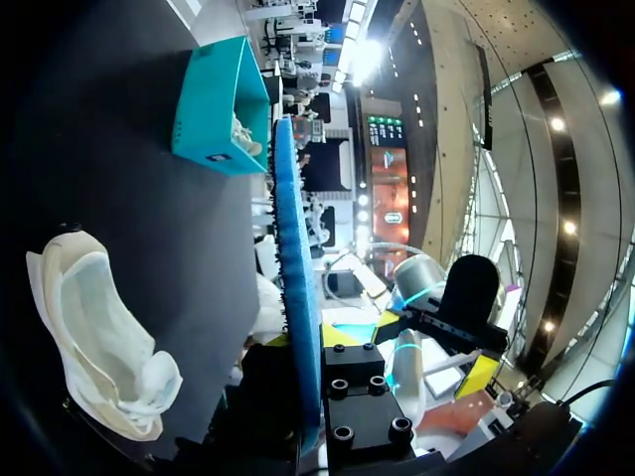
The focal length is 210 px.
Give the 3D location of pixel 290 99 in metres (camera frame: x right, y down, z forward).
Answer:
(-0.821, -4.324, 5.519)

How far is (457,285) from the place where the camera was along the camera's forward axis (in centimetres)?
19.5

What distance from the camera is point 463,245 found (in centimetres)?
491.3

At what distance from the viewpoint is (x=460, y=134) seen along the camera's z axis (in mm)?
4067

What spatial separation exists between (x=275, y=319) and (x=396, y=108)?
745.6 cm

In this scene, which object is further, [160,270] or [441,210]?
[441,210]

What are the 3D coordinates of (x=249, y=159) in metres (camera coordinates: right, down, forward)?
(-0.173, -0.203, 0.495)

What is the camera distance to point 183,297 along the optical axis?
37.5cm

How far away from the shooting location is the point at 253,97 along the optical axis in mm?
615

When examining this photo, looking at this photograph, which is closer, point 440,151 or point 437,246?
point 440,151

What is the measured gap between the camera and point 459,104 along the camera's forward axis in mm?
3734

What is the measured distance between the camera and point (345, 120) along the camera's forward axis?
624.3 cm

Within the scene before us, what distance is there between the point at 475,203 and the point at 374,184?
323.6cm

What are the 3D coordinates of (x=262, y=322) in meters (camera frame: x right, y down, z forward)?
(-0.323, 0.498, 1.144)

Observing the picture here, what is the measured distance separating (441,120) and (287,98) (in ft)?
15.13

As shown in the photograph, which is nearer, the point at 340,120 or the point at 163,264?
the point at 163,264

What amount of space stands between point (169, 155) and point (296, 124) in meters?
6.36

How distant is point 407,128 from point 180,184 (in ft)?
24.21

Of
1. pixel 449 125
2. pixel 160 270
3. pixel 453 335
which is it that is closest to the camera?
pixel 453 335

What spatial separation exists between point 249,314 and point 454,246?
5.87m

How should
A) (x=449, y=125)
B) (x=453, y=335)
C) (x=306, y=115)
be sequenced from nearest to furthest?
(x=453, y=335), (x=449, y=125), (x=306, y=115)

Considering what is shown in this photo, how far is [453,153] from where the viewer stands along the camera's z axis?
4449 mm

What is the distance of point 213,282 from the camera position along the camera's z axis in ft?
1.75
